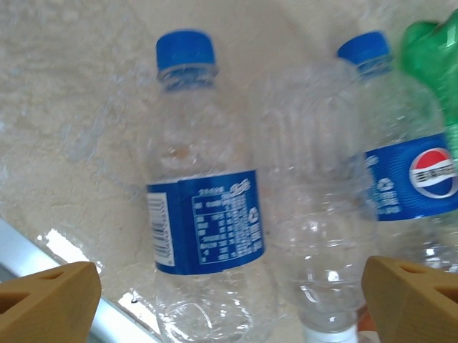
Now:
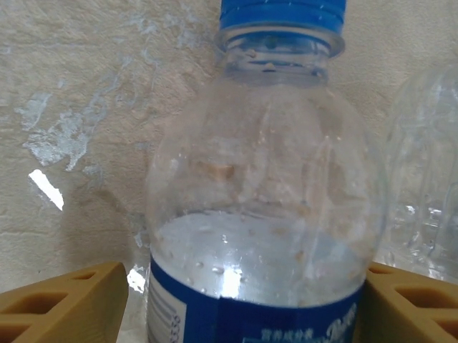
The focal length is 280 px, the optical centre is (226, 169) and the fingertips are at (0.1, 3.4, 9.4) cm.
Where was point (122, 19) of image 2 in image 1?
[105, 78]
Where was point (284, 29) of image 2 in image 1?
[187, 67]
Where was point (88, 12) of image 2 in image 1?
[87, 78]
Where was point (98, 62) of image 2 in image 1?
[95, 102]
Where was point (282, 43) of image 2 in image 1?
[185, 72]
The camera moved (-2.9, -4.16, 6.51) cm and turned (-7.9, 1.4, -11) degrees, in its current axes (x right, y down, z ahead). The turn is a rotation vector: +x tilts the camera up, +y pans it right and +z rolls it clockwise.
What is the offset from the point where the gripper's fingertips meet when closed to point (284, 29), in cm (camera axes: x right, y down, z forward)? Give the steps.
Same point in image 1: (187, 67)
Lens distortion: small
With the camera's turn undone = (187, 67) rotated by (7.9, -1.4, 11) degrees = (203, 14)
Disparity in x = 203 - 284 = -81 px
Pixels from centre = 203 - 226 = -23 px
Depth = (focal length * move right - pixels from centre * move ahead) / disparity = (280 * (-2.9) - (-23) * 6.51) / (-81) = (-812 - (-149.73)) / (-81) = -662.27 / (-81) = 8.2 cm
Right of the camera = (x - centre x) * depth / focal length = (284 - 226) * 8.2 / 280 = 1.7 cm
Down from the camera = (y - centre y) * depth / focal length = (29 - 169) * 8.2 / 280 = -4.1 cm
Offset = (right, down, depth) - fingertips = (1.7, -4.1, 8.2) - (0.1, 3.4, 9.4) = (1.6, -7.5, -1.2) cm
Between the fingers? no
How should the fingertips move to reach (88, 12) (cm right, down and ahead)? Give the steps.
Same point in image 1: (87, 78)
Lens distortion: small
With the camera's turn undone = (87, 78) rotated by (7.9, -1.4, 11) degrees = (95, 4)
Disparity in y = 4 - 12 = -8 px, too small to triangulate
Estimated depth: about 8.7 cm
Right of the camera = (x - centre x) * depth / focal length = (88 - 226) * 8.7 / 280 = -4.3 cm
Down from the camera = (y - centre y) * depth / focal length = (12 - 169) * 8.7 / 280 = -4.9 cm
Offset = (right, down, depth) - fingertips = (-4.3, -4.9, 8.7) - (0.1, 3.4, 9.4) = (-4.4, -8.3, -0.7) cm
Between the fingers? no
